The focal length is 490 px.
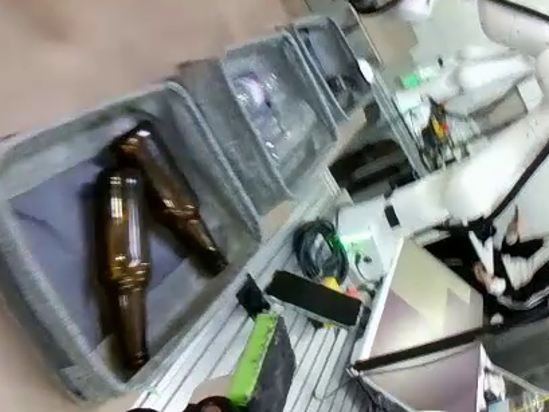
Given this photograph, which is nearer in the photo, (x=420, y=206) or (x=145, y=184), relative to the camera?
(x=145, y=184)

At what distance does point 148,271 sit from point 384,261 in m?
0.795

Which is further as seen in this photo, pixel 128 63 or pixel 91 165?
pixel 128 63

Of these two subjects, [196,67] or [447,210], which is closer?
[196,67]

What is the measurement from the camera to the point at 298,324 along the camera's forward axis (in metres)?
0.926

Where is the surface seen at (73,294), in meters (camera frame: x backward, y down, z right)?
(-0.427, 0.083, -0.190)

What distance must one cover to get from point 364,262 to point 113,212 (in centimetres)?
78.8

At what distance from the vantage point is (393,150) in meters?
2.435

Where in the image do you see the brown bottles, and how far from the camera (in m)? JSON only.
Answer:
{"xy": [138, 244], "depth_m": 0.458}

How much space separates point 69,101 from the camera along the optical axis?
0.503m

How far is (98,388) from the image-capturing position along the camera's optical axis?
36.6cm

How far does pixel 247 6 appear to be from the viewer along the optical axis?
0.938m

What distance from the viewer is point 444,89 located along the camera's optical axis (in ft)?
6.457

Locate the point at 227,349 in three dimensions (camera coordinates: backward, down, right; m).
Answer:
(-0.768, 0.233, -0.079)

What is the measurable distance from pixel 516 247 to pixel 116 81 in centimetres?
261.5

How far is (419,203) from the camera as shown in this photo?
1042 millimetres

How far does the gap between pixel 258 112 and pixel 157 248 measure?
33.5 centimetres

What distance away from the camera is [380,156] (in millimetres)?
2505
